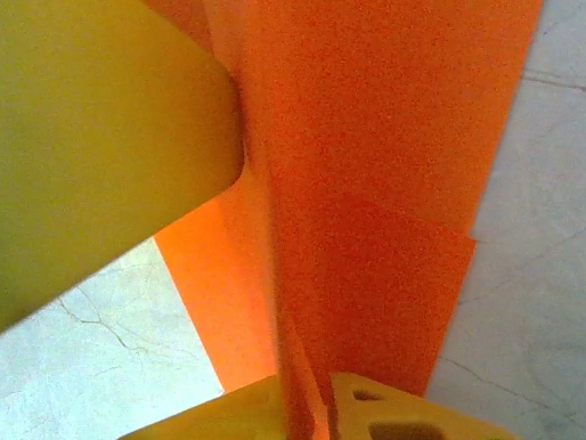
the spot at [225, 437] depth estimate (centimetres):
7.0
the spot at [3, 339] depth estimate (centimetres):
16.8
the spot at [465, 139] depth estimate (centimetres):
7.0
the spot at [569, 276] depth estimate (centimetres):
6.9
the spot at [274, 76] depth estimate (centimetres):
7.3
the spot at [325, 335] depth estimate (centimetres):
8.2
